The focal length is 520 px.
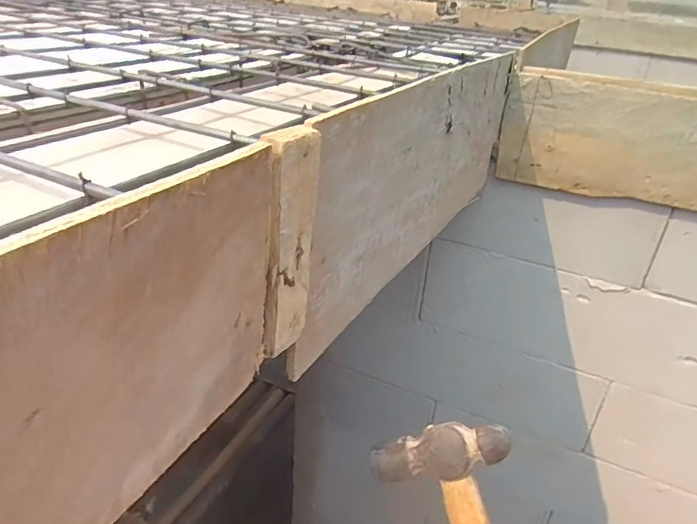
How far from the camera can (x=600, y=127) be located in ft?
2.77

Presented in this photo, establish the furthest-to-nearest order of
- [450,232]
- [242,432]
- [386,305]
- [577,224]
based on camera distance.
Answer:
[242,432] → [386,305] → [450,232] → [577,224]

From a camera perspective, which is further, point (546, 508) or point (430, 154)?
point (546, 508)

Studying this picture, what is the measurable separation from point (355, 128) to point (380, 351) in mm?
938

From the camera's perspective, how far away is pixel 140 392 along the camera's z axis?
23.8 cm

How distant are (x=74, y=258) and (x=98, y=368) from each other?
52 millimetres

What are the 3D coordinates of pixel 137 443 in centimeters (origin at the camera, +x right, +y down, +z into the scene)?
(-10.2, 8.8, 25.2)

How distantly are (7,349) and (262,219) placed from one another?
0.485ft

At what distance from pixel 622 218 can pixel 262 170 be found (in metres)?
0.79

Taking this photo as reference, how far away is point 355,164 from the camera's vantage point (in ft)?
1.26

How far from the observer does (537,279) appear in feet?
3.19

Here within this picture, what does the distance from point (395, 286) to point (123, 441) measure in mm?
913

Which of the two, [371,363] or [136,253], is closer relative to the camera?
[136,253]

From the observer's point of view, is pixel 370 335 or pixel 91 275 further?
pixel 370 335

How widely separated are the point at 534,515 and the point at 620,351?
0.51 meters

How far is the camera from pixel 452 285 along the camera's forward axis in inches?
41.67

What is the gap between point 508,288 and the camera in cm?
101.1

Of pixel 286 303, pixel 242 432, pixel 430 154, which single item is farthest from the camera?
pixel 242 432

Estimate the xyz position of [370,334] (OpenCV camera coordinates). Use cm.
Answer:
(5.4, 17.4, 124.4)

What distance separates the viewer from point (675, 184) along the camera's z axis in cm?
84.0

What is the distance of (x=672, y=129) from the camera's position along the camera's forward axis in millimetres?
815

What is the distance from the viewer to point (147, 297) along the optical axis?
221 millimetres

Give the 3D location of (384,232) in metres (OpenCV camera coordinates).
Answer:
(0.034, -0.028, 0.495)
